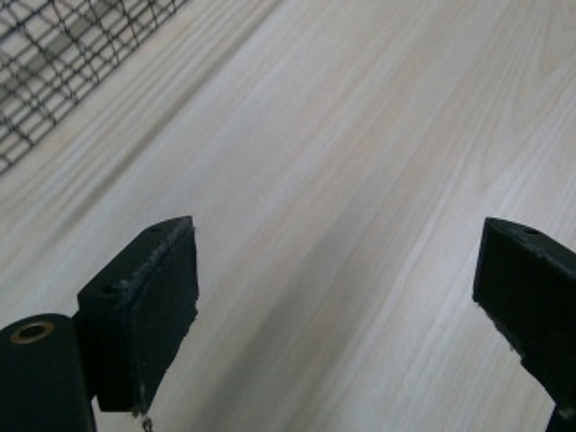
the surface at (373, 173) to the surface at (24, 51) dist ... 6.9 inches.
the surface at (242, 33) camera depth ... 7.9 inches.
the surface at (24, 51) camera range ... 7.3 inches.
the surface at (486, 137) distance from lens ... 7.6 inches.
